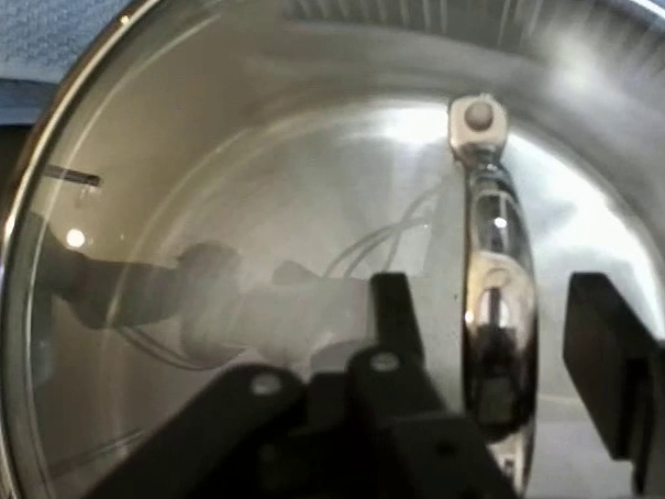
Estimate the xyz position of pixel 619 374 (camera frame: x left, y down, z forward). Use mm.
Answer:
(-50, 22, 139)

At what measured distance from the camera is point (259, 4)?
206 millimetres

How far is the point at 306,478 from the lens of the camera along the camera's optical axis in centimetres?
12.0

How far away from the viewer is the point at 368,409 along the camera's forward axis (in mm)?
111

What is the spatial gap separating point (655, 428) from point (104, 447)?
0.472 feet

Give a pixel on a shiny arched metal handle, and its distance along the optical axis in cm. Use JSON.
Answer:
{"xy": [499, 296], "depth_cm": 15.8}

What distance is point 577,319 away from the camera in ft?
0.537

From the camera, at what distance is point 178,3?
0.197 m

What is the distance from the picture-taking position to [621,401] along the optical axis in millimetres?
138

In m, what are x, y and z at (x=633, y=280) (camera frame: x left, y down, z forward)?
(-0.088, 0.009, 0.235)

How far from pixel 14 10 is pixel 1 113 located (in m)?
0.042

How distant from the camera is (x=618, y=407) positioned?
14.1cm

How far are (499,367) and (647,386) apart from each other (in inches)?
1.26

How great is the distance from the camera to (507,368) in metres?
0.155

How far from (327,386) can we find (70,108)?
0.346 ft
